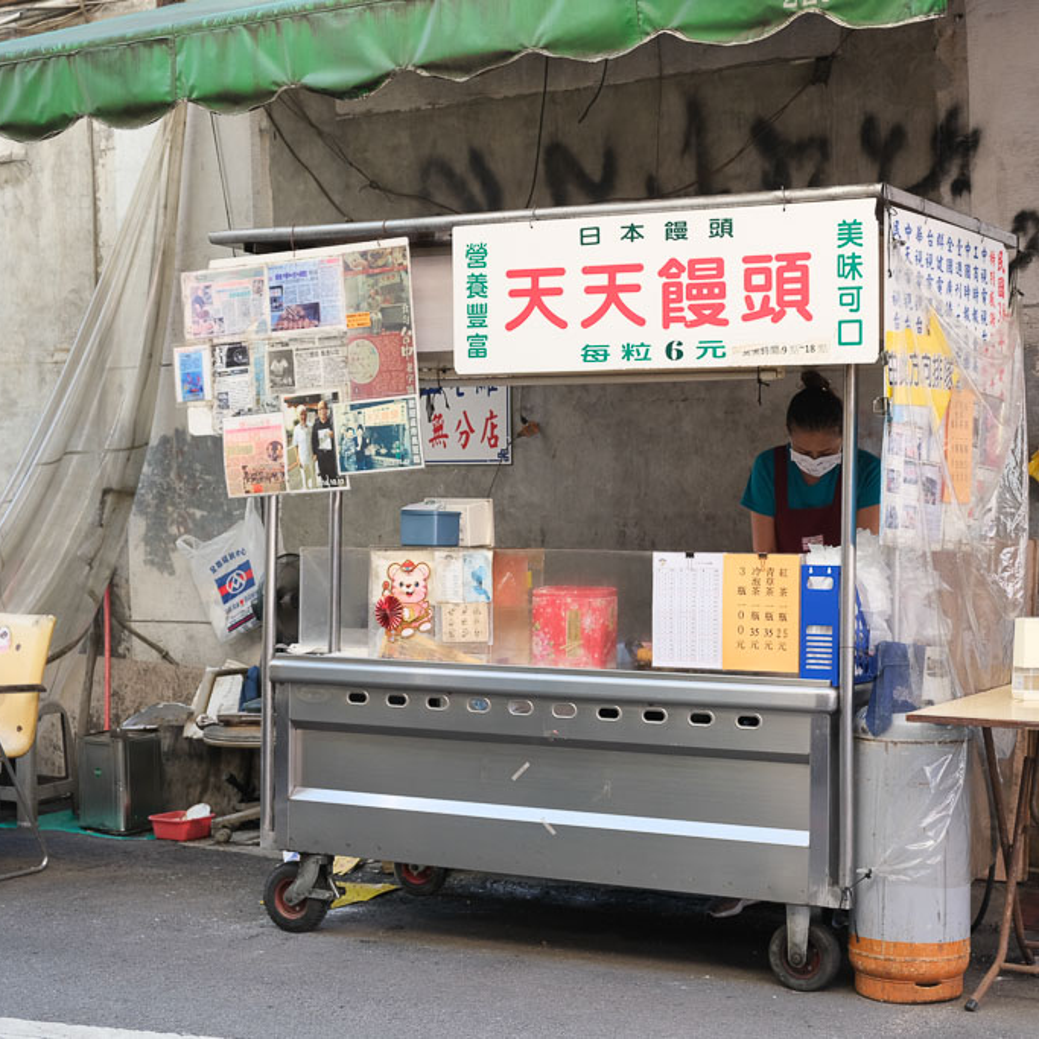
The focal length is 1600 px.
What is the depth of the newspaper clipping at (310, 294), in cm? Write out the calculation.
Opposite edges: (267, 294), (343, 294)
Real size ≈ 27.3 cm
Size in the image = 343 - 267 = 76 px
Distance = focal length * real size / size in the image = 1600 * 27.3 / 76 = 574.7 cm
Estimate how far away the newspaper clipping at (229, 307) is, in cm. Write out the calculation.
Opposite edges: (181, 303), (266, 303)
Real size ≈ 31.3 cm
Size in the image = 266 - 181 = 85 px
Distance = focal length * real size / size in the image = 1600 * 31.3 / 85 = 589.2 cm
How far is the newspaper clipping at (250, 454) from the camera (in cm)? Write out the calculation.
Opposite edges: (254, 414), (254, 496)
Real size ≈ 30.3 cm
Size in the image = 496 - 414 = 82 px
Distance = focal length * real size / size in the image = 1600 * 30.3 / 82 = 591.2 cm
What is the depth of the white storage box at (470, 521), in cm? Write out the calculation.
Opposite edges: (423, 505), (494, 505)
Real size ≈ 25.7 cm
Size in the image = 494 - 423 = 71 px
Distance = focal length * real size / size in the image = 1600 * 25.7 / 71 = 579.2 cm
